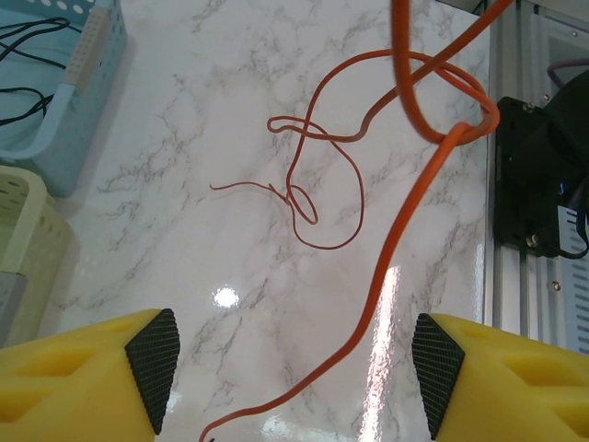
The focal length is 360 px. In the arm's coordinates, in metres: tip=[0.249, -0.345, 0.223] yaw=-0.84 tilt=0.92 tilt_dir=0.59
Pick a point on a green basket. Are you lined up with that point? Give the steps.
Green basket: at (35, 234)
Spot straight below the gripper: (250, 356)
Error right in the picture ≈ -0.141 m
Error up in the picture ≈ 0.065 m
Picture right, in the arm's axes = (cos(yaw), sin(yaw)) = (cos(-0.84), sin(-0.84)) = (0.667, -0.745)
Picture up, in the arm's axes = (-sin(yaw), cos(yaw)) = (0.745, 0.667)
Move = error right × picture right + error up × picture up = -0.141 × (0.667, -0.745) + 0.065 × (0.745, 0.667) = (-0.046, 0.148) m
New position = tip + move = (0.249, -0.345) + (-0.046, 0.148) = (0.203, -0.197) m
Distance to move = √((-0.046)² + 0.148²) = 0.155 m
Lined up (within 0.02 m)? 0.155 ≥ 0.02, so no
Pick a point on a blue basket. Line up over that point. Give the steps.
Blue basket: at (50, 146)
Spot straight below the gripper: (250, 356)
Error right in the picture ≈ -0.147 m
Error up in the picture ≈ 0.125 m
Picture right, in the arm's axes = (cos(yaw), sin(yaw)) = (cos(-0.84), sin(-0.84)) = (0.667, -0.745)
Picture up, in the arm's axes = (-sin(yaw), cos(yaw)) = (0.745, 0.667)
Move = error right × picture right + error up × picture up = -0.147 × (0.667, -0.745) + 0.125 × (0.745, 0.667) = (-0.005, 0.193) m
New position = tip + move = (0.249, -0.345) + (-0.005, 0.193) = (0.244, -0.152) m
Distance to move = √((-0.005)² + 0.193²) = 0.193 m
Lined up before moving (within 0.02 m)? 0.193 ≥ 0.02, so no
